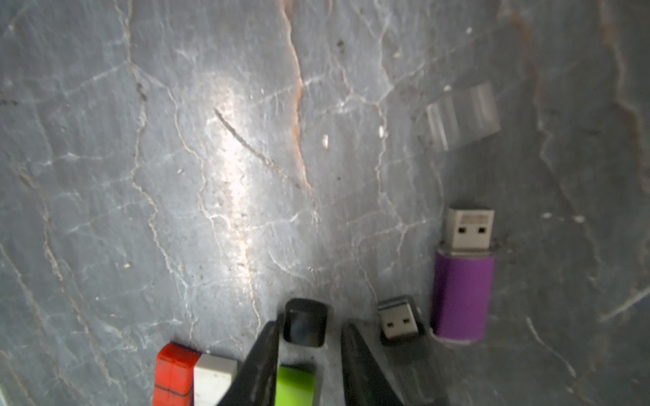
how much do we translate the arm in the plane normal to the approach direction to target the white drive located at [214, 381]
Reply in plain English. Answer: Centering the claw on the white drive located at [214, 381] means moving it 4.5 cm to the left and 2.4 cm down.
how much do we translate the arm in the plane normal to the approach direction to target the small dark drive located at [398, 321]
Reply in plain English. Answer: Centering the claw on the small dark drive located at [398, 321] means moving it 3.1 cm to the right and 1.3 cm up.
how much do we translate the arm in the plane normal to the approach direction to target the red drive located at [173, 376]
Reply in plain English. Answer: Centering the claw on the red drive located at [173, 376] means moving it 6.3 cm to the left and 2.3 cm down.
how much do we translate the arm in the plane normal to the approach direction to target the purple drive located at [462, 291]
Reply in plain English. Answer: Centering the claw on the purple drive located at [462, 291] means moving it 5.0 cm to the right and 2.9 cm up.
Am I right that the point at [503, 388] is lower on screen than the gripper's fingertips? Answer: Yes.
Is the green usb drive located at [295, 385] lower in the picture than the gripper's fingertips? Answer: Yes.
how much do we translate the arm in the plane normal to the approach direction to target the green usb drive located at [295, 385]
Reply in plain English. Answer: Centering the claw on the green usb drive located at [295, 385] means moving it 0.8 cm to the left and 1.9 cm down.
